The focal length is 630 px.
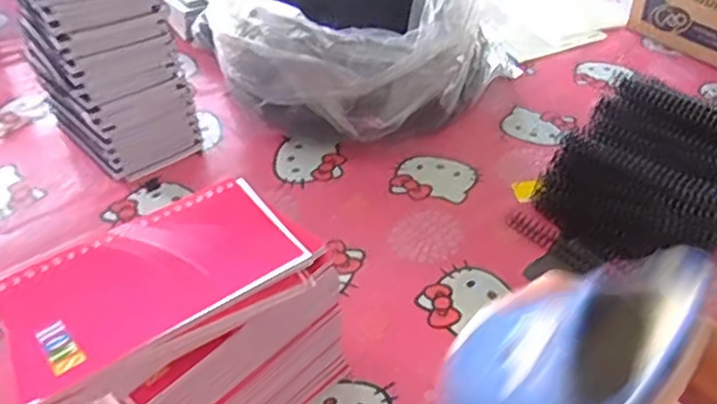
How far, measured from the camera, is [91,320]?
324 mm

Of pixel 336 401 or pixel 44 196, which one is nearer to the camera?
pixel 336 401

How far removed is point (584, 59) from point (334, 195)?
42.8 centimetres

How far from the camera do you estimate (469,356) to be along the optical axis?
26.1cm

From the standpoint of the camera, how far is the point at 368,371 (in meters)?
0.47

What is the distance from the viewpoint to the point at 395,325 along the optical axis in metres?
0.50

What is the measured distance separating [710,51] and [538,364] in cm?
72.2

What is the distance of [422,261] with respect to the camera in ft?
1.78

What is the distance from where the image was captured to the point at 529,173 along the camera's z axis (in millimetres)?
625

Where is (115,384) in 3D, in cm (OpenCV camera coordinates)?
(-10.9, 8.2, 31.2)

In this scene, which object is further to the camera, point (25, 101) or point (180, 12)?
point (180, 12)

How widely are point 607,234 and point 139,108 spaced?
0.44 meters

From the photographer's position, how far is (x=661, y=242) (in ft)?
1.68

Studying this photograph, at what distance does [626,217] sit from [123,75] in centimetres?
46.3

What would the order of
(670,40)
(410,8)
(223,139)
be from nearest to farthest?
(410,8) → (223,139) → (670,40)

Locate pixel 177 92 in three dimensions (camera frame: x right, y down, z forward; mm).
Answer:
(-172, -106, 630)

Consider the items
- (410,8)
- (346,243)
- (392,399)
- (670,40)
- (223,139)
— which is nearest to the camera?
(392,399)

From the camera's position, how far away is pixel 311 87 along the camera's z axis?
613 millimetres

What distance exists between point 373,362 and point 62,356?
0.22m

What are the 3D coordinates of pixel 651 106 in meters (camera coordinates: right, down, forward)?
(0.286, -0.093, 0.580)

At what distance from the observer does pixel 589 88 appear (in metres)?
0.75

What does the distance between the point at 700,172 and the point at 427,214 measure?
0.25 meters

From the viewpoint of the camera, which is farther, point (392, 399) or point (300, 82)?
point (300, 82)
